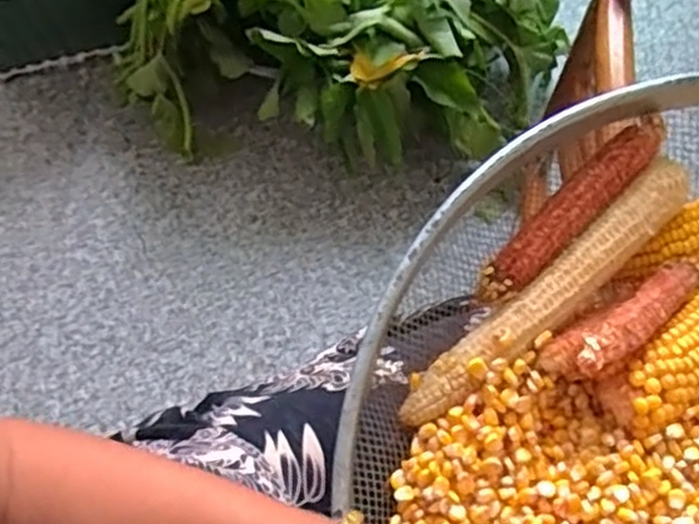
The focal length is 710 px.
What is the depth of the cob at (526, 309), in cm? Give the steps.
Edge pixels: (405, 427), (686, 171)
Real size ≈ 23.4 cm
Size in the image = √((686 - 405)² + (427 - 171)²) = 380 px
Distance = focal length · real size / size in the image = 710 · 23.4 / 380 = 43.7 cm
